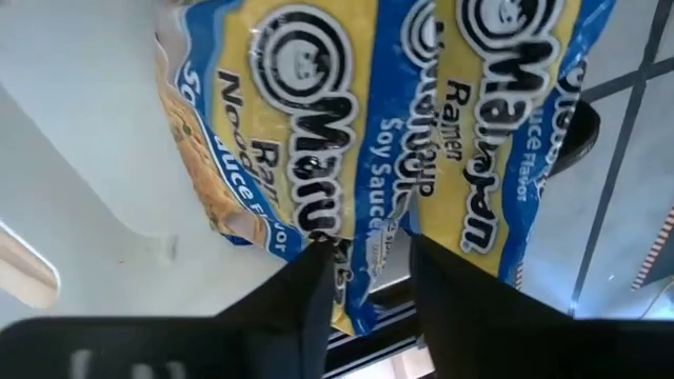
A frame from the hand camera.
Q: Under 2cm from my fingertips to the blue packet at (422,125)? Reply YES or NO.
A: NO
